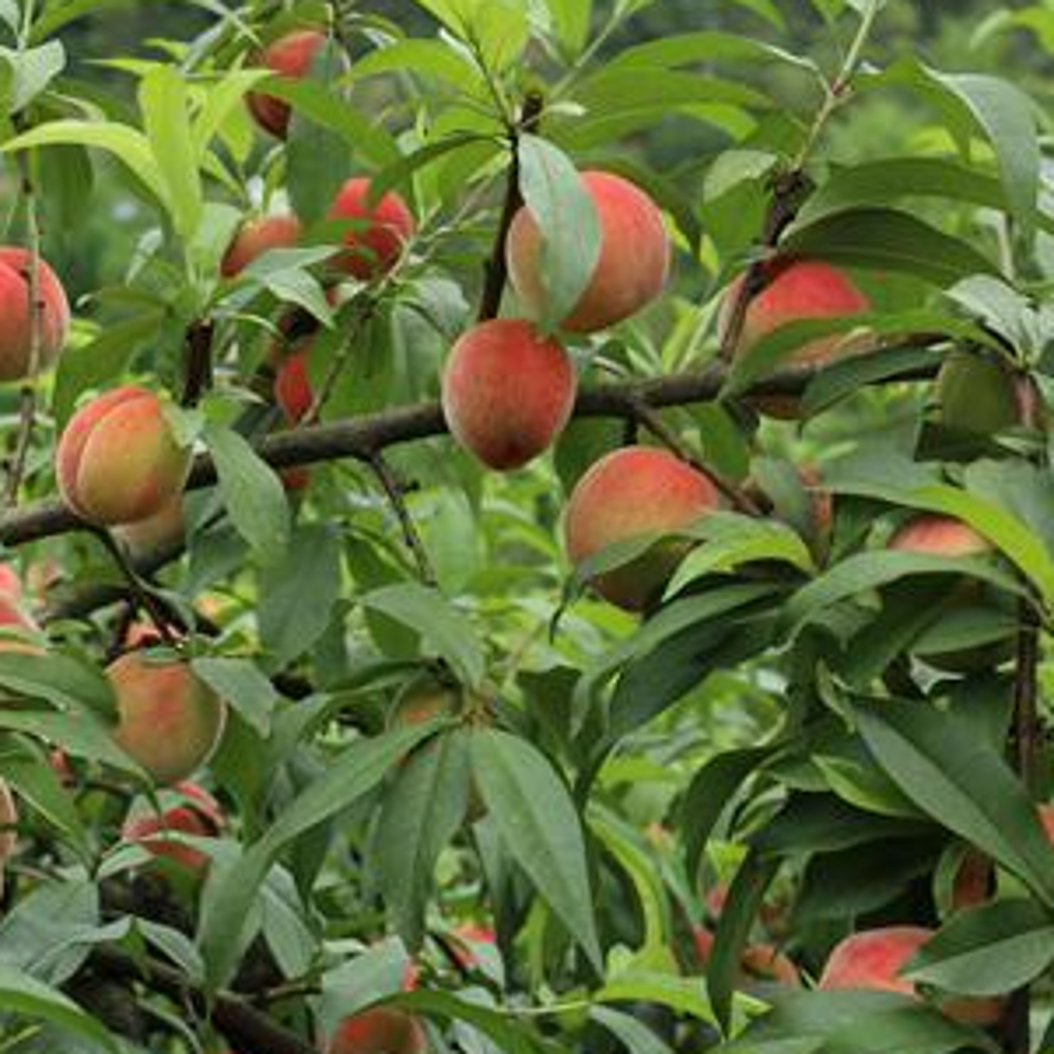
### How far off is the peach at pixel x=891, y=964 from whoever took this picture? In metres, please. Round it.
1.2

